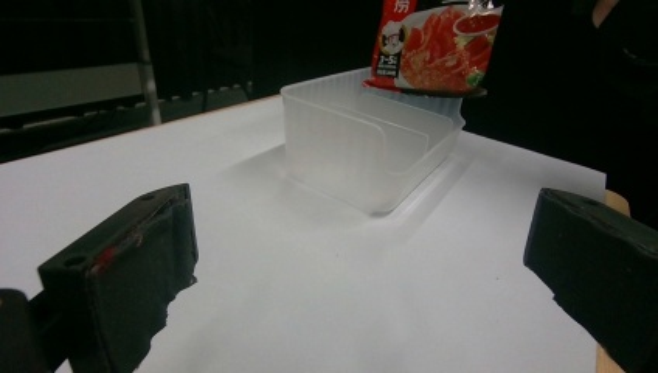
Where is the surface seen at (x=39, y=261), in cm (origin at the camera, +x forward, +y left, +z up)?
(23.7, 20.5, -5.3)

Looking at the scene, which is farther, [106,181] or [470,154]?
[470,154]

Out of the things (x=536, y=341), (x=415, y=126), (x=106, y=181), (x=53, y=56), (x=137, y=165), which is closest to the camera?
(x=536, y=341)

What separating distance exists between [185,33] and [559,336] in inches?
99.34

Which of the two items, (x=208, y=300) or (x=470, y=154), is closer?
(x=208, y=300)

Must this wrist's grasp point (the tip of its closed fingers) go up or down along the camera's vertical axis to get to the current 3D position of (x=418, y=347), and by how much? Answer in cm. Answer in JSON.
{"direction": "down", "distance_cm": 9.3}

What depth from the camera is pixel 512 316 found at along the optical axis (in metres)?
0.240

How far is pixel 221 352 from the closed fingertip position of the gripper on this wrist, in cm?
14.1

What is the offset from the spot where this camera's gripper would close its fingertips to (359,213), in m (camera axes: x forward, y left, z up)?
(0.214, -0.020, -0.018)

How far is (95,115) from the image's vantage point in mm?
1974

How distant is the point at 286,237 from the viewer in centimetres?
28.7

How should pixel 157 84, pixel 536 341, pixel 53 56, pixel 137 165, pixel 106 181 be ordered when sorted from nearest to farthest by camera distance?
pixel 536 341 → pixel 106 181 → pixel 137 165 → pixel 53 56 → pixel 157 84

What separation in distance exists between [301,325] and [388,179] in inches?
5.67

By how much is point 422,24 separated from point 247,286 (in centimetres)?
36.7

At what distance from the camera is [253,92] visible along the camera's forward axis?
164.7 cm

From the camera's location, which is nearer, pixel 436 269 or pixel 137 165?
pixel 436 269

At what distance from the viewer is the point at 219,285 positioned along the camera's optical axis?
0.236 m

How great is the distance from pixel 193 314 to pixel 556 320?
0.827 ft

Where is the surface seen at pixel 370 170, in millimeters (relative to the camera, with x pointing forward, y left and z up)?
(301, -36, 15)

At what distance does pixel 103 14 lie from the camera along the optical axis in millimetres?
1529

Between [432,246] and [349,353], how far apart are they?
0.431 feet

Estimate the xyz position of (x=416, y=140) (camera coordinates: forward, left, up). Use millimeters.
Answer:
(356, -92, 49)

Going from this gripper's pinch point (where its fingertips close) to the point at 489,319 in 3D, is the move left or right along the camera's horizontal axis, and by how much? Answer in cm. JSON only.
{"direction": "right", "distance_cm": 10.3}

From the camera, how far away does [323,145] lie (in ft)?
1.045

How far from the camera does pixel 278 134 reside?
46.7 centimetres

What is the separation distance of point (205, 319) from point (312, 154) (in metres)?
0.178

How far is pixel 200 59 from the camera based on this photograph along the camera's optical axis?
236.3cm
